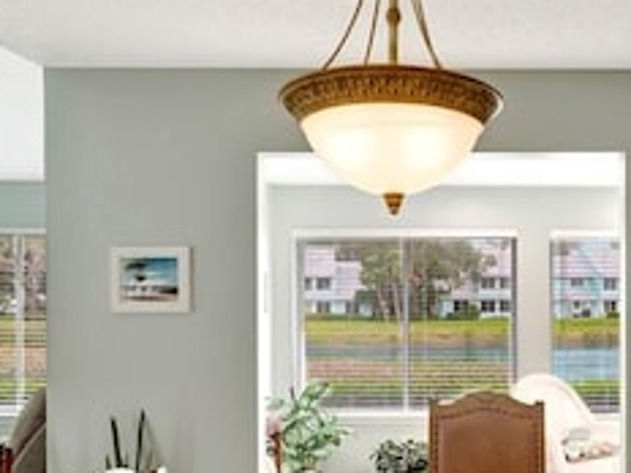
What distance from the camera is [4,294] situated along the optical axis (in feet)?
24.4

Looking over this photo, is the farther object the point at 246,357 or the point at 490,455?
the point at 246,357

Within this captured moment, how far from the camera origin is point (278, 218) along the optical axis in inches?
272

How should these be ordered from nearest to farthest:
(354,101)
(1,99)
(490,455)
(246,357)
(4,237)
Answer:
(354,101) < (490,455) < (246,357) < (1,99) < (4,237)

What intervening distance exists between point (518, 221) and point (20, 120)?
366 cm

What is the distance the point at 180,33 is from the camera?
333cm

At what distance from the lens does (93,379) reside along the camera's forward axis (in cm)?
380

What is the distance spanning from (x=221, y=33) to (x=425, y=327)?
395cm

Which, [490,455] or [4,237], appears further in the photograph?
[4,237]

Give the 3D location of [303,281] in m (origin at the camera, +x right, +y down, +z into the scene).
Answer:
(-0.06, 0.38, 6.93)

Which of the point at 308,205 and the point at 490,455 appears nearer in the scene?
the point at 490,455

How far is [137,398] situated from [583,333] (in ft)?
13.1

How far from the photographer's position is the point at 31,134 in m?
6.50

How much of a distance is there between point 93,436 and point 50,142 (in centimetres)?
128

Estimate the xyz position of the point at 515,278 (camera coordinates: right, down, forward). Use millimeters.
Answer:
(1631, 342, 6530)

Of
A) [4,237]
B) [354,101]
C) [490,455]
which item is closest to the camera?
[354,101]

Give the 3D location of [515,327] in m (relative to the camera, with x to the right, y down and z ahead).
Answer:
(1.64, 0.74, 6.54)

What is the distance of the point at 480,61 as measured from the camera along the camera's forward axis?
347cm

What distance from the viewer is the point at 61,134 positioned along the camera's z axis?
3.91 meters

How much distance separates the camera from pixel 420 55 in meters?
3.34

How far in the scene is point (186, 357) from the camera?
373cm

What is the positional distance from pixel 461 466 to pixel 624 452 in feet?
2.96

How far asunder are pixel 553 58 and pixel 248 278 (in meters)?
1.59
